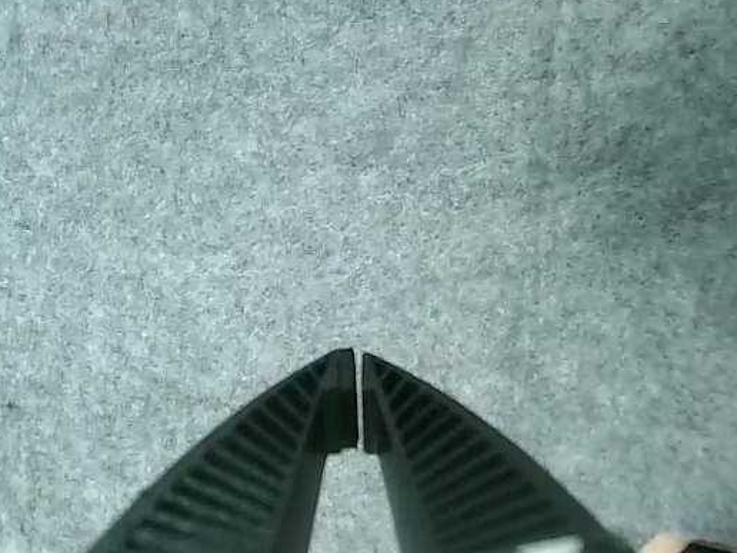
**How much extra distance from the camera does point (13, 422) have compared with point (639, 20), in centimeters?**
10.4

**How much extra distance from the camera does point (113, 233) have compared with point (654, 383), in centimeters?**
6.6

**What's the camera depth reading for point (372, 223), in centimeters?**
23.2

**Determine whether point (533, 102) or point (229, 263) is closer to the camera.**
point (533, 102)

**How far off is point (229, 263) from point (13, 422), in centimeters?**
13.5

